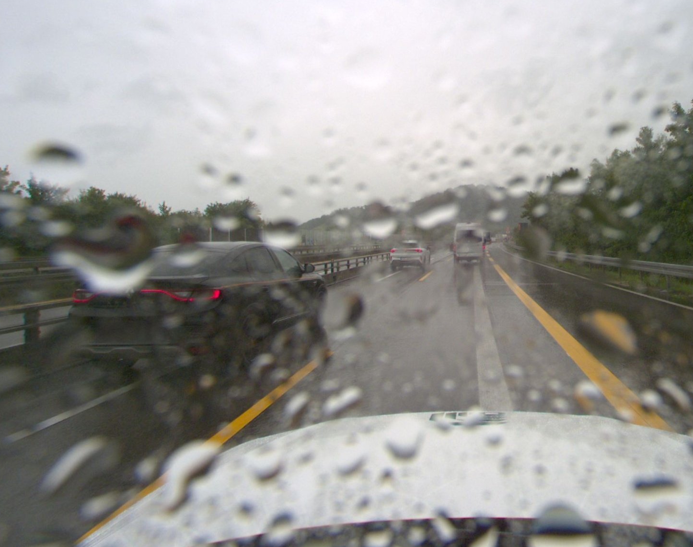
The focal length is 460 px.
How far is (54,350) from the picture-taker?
4.98 m

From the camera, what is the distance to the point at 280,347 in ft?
23.5

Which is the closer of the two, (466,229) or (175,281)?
(175,281)

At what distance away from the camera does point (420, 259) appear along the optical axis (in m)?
23.2

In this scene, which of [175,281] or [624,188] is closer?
[175,281]

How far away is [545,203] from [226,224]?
151 ft

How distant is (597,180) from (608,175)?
0.91 metres

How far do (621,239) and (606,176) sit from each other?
151 inches

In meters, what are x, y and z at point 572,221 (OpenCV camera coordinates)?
(19.37, -4.30, 36.29)

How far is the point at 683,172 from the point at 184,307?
20.2 m

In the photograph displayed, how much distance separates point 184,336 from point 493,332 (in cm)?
452

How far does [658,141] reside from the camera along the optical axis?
1972 cm

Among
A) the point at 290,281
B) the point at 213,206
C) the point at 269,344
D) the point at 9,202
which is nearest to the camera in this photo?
the point at 269,344

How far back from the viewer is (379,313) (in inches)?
403

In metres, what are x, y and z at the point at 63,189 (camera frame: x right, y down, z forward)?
(-25.70, -8.21, 51.91)

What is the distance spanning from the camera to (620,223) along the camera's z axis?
2477 cm

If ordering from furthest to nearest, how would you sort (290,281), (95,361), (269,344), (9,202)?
1. (9,202)
2. (290,281)
3. (269,344)
4. (95,361)

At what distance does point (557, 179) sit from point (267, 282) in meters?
56.3

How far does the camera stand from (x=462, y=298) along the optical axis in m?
27.4

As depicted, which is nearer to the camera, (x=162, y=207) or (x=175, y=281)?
(x=175, y=281)

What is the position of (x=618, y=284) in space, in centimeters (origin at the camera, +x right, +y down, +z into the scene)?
(915, 42, 1405)

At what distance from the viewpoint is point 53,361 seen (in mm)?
4948

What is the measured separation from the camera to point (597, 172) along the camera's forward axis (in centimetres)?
2875
